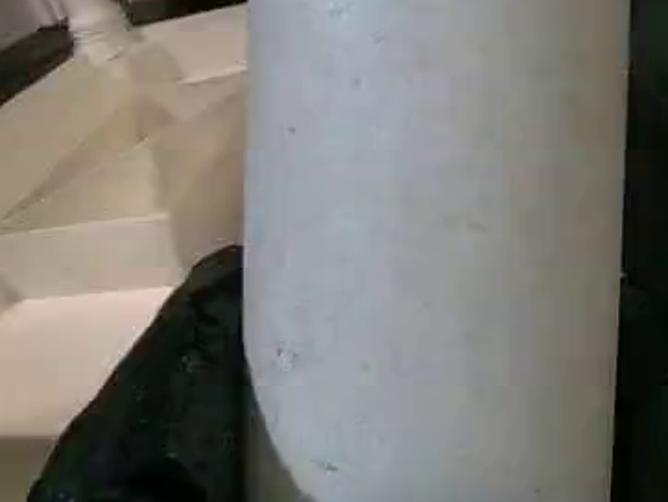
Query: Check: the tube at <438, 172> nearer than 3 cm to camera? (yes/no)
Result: no
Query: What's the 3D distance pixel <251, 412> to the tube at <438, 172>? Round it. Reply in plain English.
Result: Straight line: 3 cm.
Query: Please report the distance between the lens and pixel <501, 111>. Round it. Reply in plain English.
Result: I'd say 7 cm.
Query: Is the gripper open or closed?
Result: It cannot be clearly determined.
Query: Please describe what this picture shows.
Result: A large, pale, smooth-surfaced object with small marks fills much of the view, with a black object beside it and cream-coloured angular surfaces in the background.
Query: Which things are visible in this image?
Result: A large whitish object, a black object and cream-coloured angular surfaces are visible.
